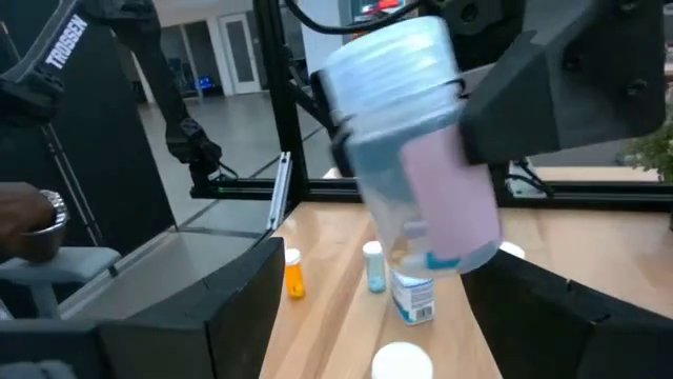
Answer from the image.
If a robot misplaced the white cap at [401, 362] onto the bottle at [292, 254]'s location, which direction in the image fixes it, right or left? right
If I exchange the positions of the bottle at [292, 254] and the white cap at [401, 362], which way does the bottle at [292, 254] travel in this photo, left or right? right
